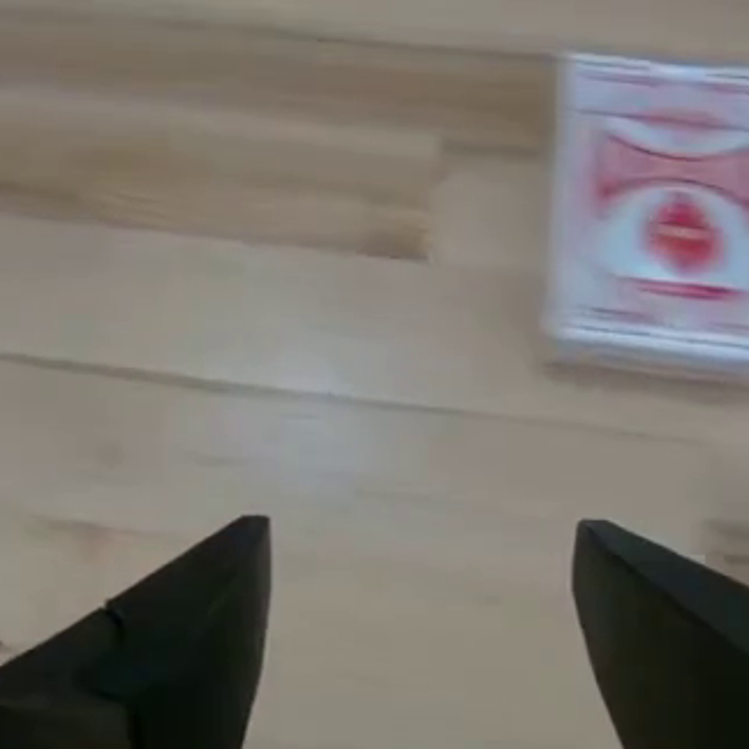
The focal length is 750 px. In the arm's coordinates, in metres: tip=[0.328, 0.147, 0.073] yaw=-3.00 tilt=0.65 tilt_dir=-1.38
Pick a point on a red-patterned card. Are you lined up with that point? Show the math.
Red-patterned card: pixel (685, 195)
Spot straight below the gripper: (410, 591)
Gap right in the picture ≈ 0.075 m
Gap up in the picture ≈ 0.104 m
Picture right, in the arm's axes = (cos(yaw), sin(yaw)) = (cos(-3.00), sin(-3.00)) = (-0.990, -0.141)
Picture up, in the arm's axes = (-sin(yaw), cos(yaw)) = (0.141, -0.990)
Move = gap right * picture right + gap up * picture up = 0.075 * (-0.990, -0.141) + 0.104 * (0.141, -0.990) = (-0.060, -0.114) m
Goal = tip + move = (0.328, 0.147) + (-0.060, -0.114) = (0.268, 0.033) m
Distance to move = sqrt((-0.060)^2 + (-0.114)^2) = 0.129 m
Lined up (within 0.02 m)? 0.129 >= 0.02, so no
